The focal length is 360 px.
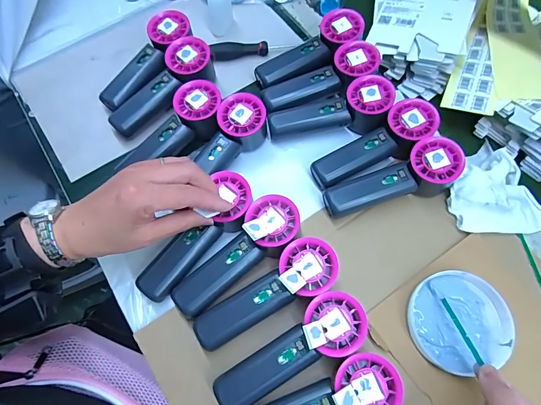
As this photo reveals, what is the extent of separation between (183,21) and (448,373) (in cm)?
51.9

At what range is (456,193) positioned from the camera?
42.3 cm

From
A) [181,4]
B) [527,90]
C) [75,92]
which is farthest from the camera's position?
[181,4]

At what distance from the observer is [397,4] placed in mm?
525

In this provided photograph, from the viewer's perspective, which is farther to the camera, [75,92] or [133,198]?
[75,92]

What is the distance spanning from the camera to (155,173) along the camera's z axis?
324 mm

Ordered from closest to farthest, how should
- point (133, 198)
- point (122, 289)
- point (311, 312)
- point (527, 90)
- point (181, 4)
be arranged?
point (133, 198) → point (311, 312) → point (122, 289) → point (527, 90) → point (181, 4)

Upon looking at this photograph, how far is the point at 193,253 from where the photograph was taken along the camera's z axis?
1.250ft

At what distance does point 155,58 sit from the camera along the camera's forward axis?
0.477 metres

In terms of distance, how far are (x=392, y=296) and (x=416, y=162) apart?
0.153 m

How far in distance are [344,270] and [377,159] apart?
13.9 centimetres

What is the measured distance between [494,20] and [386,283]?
43.3 cm

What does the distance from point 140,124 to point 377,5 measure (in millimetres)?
385

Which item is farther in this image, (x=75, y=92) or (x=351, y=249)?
(x=75, y=92)

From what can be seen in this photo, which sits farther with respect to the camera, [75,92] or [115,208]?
[75,92]

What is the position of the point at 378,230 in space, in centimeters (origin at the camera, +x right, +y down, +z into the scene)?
(12.7, 3.4, 42.7)

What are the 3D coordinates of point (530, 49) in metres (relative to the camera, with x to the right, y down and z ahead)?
(0.348, -0.205, 0.484)

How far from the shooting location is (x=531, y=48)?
0.483 m

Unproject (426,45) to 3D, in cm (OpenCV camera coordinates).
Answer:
(20.6, -20.8, 47.9)

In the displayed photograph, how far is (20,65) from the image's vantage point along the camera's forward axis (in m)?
0.521

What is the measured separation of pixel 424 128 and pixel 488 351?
24.9cm

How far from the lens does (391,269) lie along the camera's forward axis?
1.342 feet

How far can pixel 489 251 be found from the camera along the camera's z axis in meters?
0.411
